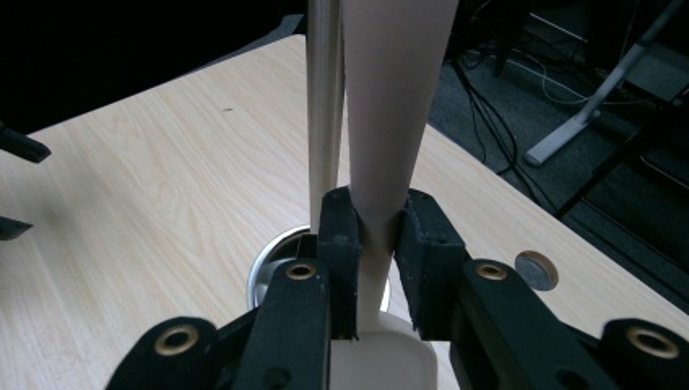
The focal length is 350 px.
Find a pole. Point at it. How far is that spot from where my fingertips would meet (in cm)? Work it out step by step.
Where the fingertips would meet: pixel (371, 215), depth: about 11.2 cm
Pole: pixel (325, 98), depth: about 16.8 cm
Forward = object depth - fingertip depth = 16.8 - 11.2 = 5.6 cm
Right of the fingertips: about -1.7 cm
Down from the fingertips: about -5.2 cm
Total distance = sqrt(forward^2 + right^2 + down^2) = sqrt(5.6^2 + (-1.7)^2 + (-5.2)^2) = 7.8 cm
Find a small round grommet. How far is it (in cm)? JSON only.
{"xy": [537, 270], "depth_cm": 41.0}
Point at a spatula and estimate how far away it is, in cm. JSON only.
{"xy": [394, 98], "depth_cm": 6.4}
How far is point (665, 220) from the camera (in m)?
1.25
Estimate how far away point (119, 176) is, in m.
0.44
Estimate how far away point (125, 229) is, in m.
0.40
